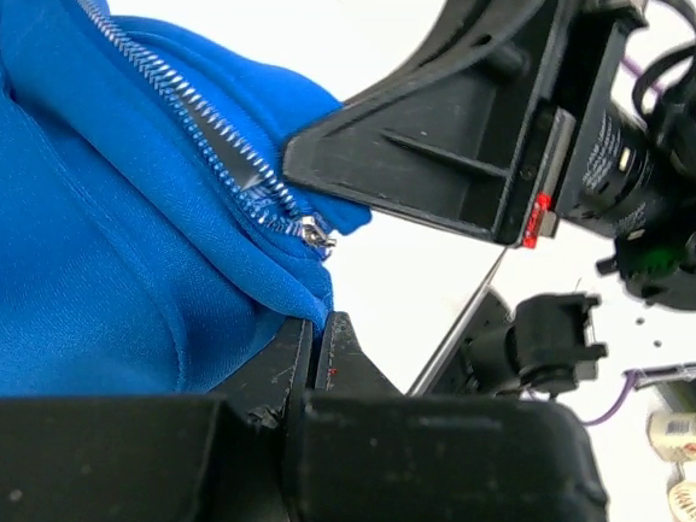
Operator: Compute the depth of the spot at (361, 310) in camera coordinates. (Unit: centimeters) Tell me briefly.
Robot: Its depth is about 47.2 centimetres.
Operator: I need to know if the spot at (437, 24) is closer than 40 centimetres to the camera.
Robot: yes
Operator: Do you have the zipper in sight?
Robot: yes
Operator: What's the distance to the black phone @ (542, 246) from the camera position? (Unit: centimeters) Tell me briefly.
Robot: I don't see the black phone anywhere in the frame.
